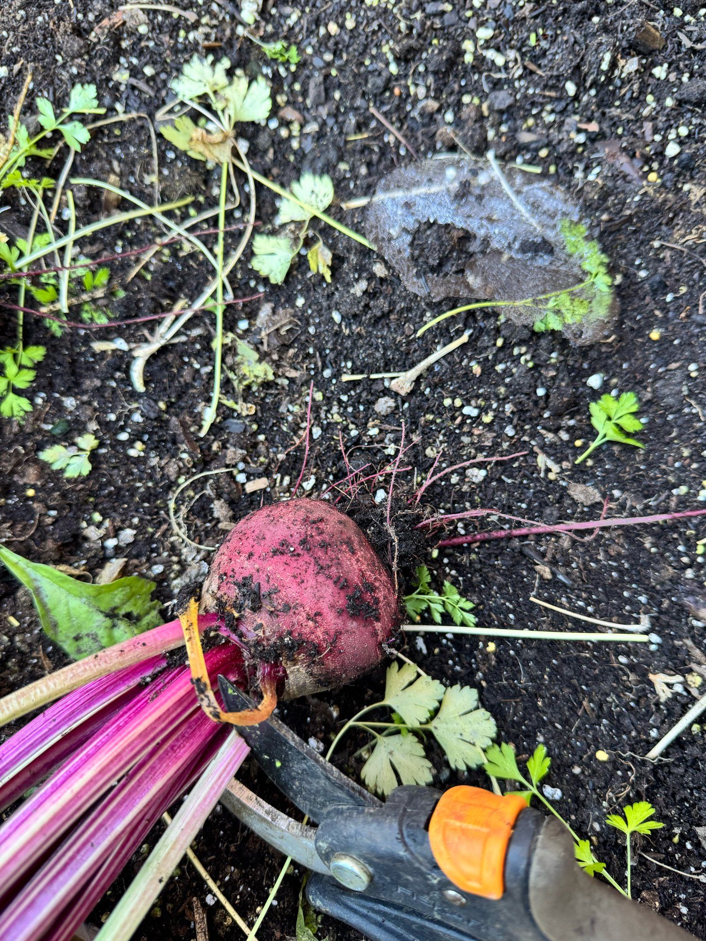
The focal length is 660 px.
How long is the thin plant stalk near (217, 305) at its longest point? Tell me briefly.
Looks like 4.7 inches.
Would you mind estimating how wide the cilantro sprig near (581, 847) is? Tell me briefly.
1.1 inches or so.
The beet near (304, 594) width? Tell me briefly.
Just about 2.9 inches.
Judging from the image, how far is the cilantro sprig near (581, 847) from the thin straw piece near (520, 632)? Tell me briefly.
3.0 inches
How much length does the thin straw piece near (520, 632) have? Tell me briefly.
My estimate is 3.8 inches.
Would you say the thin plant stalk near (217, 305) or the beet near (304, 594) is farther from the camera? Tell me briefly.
The thin plant stalk.
